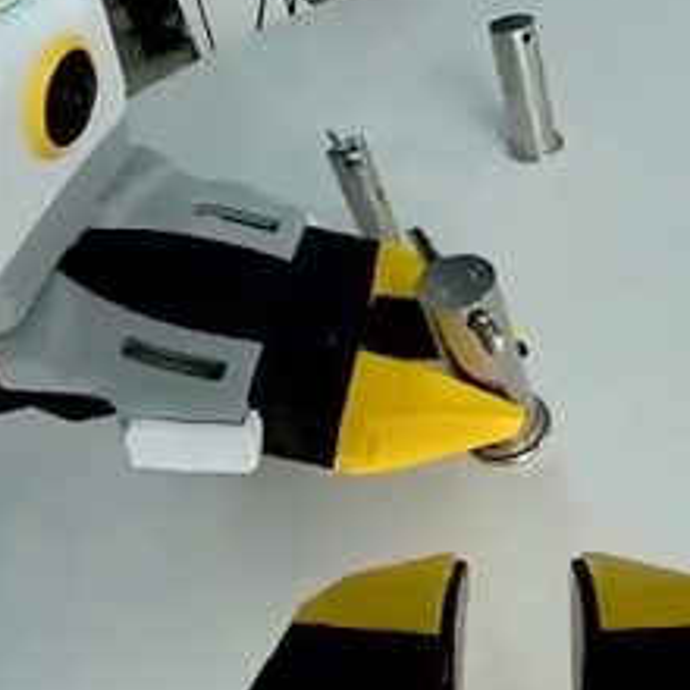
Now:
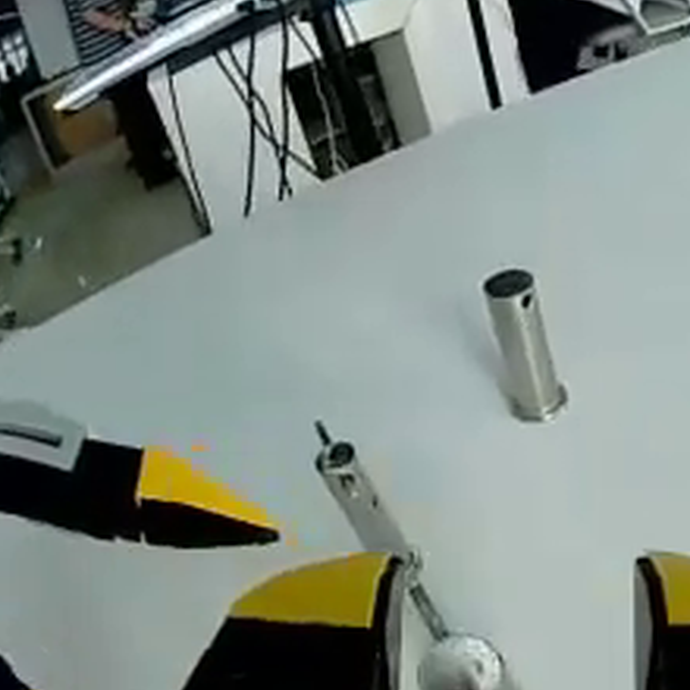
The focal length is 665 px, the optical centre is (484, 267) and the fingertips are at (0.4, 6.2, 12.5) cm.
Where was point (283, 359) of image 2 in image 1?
[298, 125]
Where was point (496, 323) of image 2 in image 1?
[499, 68]
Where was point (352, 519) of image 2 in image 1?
[353, 205]
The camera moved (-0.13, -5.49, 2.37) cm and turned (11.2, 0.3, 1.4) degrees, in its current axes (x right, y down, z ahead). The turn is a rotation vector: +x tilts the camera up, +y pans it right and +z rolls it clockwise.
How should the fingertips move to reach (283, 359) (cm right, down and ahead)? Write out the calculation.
Match in image 1: (298, 125)
Lens distortion: too large to triangulate
Depth ≈ 35.7 cm
Right of the camera ≈ -11.2 cm
Down from the camera ≈ 5.1 cm
From the fingertips = (right, down, depth) - fingertips = (-11.2, 5.1, 35.7) - (0.4, 6.2, 12.5) = (-11.6, -1.1, 23.2) cm
Would closing now pinch that exact spot? no
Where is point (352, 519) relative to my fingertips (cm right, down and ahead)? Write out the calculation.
Match in image 1: (353, 205)
Lens distortion: too large to triangulate
Depth ≈ 20.1 cm
Right of the camera ≈ -4.2 cm
Down from the camera ≈ 8.1 cm
From the fingertips = (right, down, depth) - fingertips = (-4.2, 8.1, 20.1) - (0.4, 6.2, 12.5) = (-4.6, 1.9, 7.6) cm
Would closing now pinch that exact spot? no
